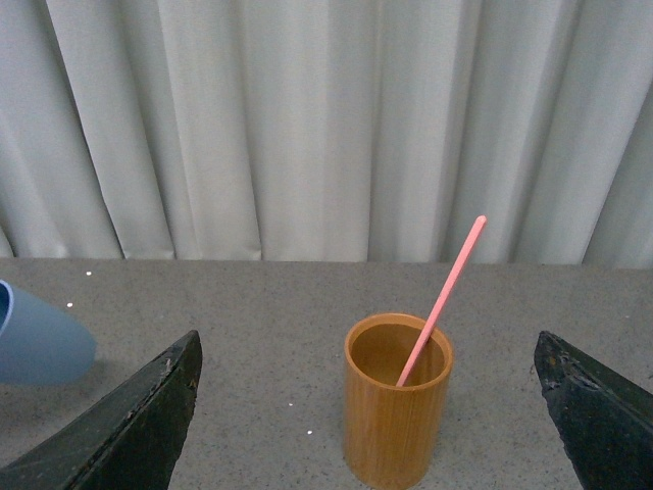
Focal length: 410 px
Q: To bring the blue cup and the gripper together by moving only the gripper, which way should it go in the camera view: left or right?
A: Left
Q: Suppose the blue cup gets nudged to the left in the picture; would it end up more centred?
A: No
